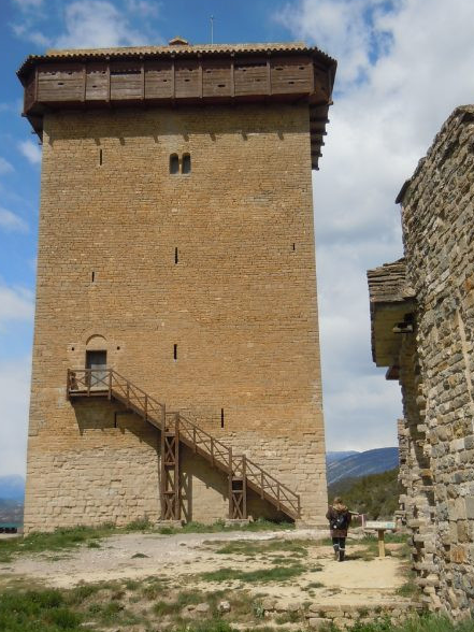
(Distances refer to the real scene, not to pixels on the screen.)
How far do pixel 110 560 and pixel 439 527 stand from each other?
7.65m

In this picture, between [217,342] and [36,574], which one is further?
[217,342]

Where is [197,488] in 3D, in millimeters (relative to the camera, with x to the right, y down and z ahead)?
(-1078, 4643, 18572)

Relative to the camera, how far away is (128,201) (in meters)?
20.4

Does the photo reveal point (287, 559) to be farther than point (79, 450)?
No

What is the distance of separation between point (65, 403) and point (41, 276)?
150 inches

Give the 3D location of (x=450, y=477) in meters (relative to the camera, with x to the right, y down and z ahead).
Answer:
(1.96, 1.48, 6.37)

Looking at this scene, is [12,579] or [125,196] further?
[125,196]

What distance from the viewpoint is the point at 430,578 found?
7152 mm

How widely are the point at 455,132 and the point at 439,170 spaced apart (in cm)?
60

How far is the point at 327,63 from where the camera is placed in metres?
21.2

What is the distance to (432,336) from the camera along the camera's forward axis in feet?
22.4

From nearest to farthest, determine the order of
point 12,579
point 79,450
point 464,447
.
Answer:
point 464,447
point 12,579
point 79,450

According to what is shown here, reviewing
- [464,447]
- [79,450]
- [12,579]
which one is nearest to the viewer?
[464,447]

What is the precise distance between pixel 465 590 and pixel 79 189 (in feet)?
56.5

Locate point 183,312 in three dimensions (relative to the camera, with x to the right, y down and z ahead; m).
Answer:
(-1.54, -0.11, 19.55)

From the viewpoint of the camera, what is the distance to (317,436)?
61.7 ft

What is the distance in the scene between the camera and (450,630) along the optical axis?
5.71 meters

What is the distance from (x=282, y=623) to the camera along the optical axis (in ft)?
25.4

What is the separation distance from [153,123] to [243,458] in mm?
10502

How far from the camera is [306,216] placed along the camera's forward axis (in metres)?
20.3

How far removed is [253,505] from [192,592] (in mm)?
9310

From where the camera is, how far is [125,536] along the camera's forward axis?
16.1m
